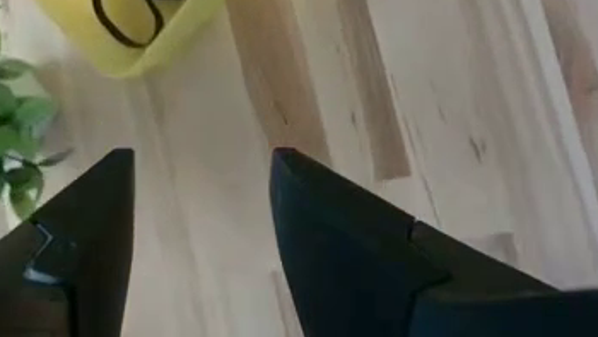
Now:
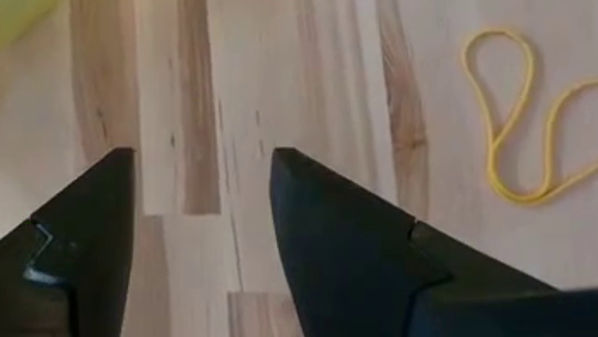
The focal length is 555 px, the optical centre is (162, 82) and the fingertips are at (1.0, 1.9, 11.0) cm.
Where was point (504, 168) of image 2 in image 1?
out of view
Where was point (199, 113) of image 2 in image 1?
[374, 91]
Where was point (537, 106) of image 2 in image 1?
out of view
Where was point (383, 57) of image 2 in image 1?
[547, 18]
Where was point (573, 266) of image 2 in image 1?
out of view
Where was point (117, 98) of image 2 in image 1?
[291, 89]
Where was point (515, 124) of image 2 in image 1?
out of view
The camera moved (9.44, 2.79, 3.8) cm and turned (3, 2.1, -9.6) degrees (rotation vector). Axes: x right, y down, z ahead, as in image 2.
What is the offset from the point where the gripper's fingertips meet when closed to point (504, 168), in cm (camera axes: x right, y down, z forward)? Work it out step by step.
In image 1: out of view, so can't triangulate
Estimated depth: about 25.1 cm
Right of the camera: about 15.6 cm
Down from the camera: about 4.0 cm
Offset = (right, down, depth) - fingertips = (15.6, 4.0, 25.1) - (1.0, 1.9, 11.0) = (14.6, 2.1, 14.1) cm
Between the fingers? no
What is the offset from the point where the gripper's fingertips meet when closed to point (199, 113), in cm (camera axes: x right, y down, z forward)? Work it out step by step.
In image 1: (374, 91)
Lens distortion: small
Corrected for the turn = (374, 91) rotated by (-3, -2.1, 9.6) degrees = (345, 153)
Disparity in x = 345 - 199 = 146 px
Pixels from centre = 345 - 162 = 183 px
Depth = (focal length * move right - pixels from centre * move ahead) / disparity = (555 * 9.44 - 183 * 3.8) / 146 = (5239.2 - 695.4) / 146 = 4543.8 / 146 = 31.1 cm
Right of the camera = (x - centre x) * depth / focal length = (199 - 162) * 31.1 / 555 = 2.1 cm
Down from the camera = (y - centre y) * depth / focal length = (113 - 82) * 31.1 / 555 = 1.7 cm
Offset = (right, down, depth) - fingertips = (2.1, 1.7, 31.1) - (1.0, 1.9, 11.0) = (1.1, -0.2, 20.1) cm
Between the fingers? no
